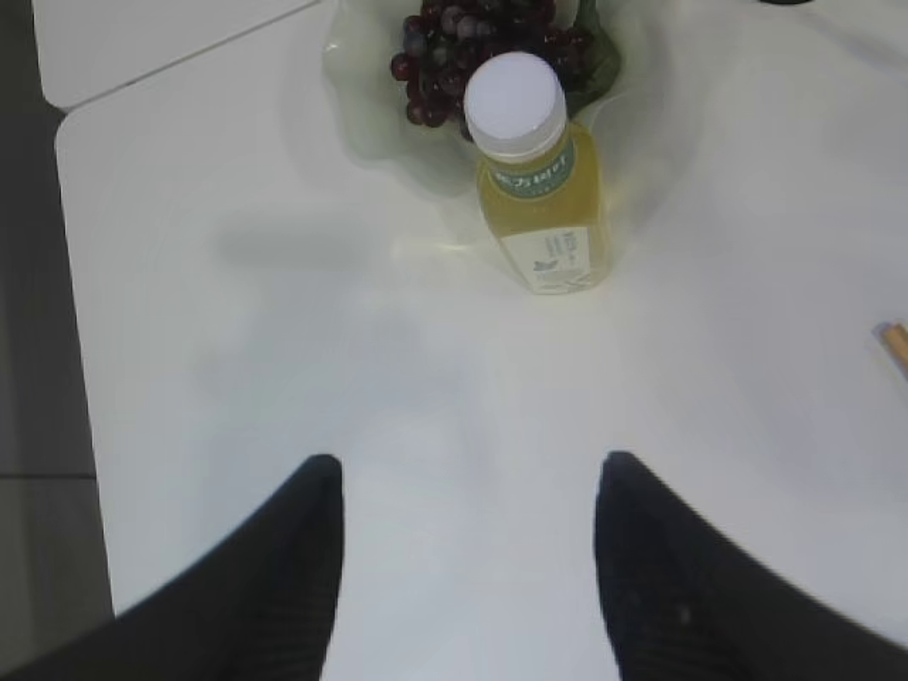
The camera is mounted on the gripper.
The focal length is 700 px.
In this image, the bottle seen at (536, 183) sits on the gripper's right.
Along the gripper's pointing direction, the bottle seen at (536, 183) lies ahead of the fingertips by 0.214 meters.
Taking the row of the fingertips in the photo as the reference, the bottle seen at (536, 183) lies above it.
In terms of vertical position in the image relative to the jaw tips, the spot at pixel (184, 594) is further down.
